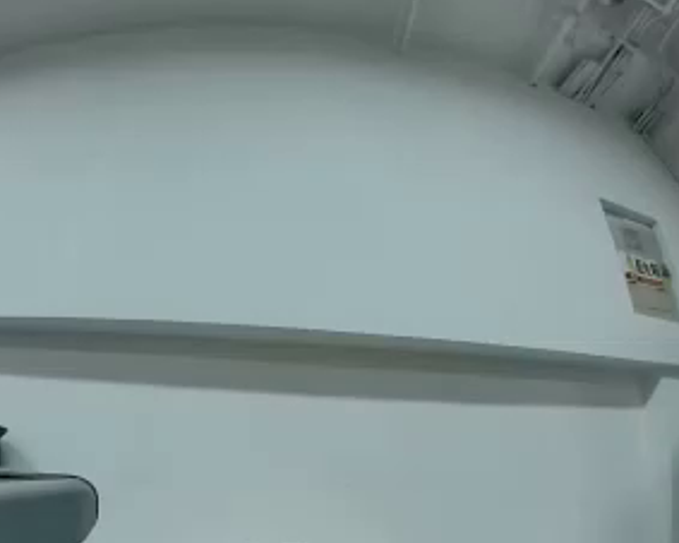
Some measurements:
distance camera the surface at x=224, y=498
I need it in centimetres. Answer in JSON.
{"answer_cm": 84.8}
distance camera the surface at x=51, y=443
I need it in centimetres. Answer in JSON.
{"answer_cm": 79.7}
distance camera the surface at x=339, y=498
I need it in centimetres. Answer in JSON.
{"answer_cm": 92.2}
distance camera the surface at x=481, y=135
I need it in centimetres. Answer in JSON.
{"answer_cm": 160.9}
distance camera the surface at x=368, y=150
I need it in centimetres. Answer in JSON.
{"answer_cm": 139.4}
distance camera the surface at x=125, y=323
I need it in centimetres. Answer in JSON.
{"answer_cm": 92.4}
